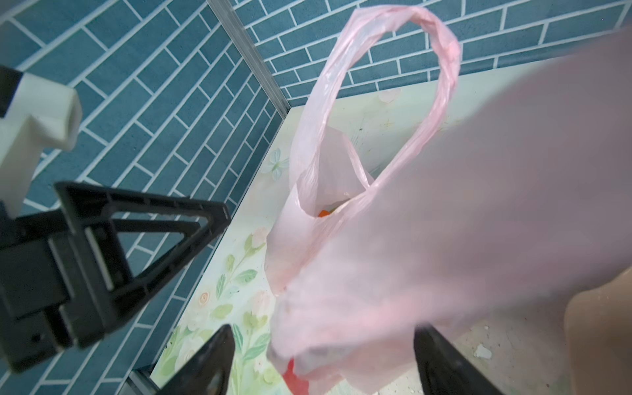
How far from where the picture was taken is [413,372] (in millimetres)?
265

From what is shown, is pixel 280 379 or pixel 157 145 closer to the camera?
pixel 280 379

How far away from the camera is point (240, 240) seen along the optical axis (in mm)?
507

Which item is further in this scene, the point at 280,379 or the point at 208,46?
the point at 208,46

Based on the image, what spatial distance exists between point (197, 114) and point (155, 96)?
0.283 feet

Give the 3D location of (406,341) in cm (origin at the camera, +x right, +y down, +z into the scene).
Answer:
(8.5, 12.7, 22.2)

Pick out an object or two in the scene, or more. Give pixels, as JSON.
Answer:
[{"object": "fruits", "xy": [325, 213]}]

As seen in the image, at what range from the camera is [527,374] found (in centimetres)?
22.6

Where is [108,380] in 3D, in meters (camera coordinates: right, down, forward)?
(-0.402, 0.306, 0.417)

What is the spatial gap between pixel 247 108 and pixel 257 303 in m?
0.50

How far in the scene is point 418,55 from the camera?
0.50m

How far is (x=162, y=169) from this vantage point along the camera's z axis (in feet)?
1.53

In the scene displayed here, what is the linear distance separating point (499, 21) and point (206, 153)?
0.65 meters

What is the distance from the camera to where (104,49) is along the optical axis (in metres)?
0.38

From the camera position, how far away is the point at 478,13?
40.9 centimetres

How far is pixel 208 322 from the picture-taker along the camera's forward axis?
0.43 m

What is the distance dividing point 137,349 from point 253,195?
378mm

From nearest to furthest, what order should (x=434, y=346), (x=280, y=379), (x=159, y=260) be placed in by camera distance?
(x=434, y=346) < (x=159, y=260) < (x=280, y=379)
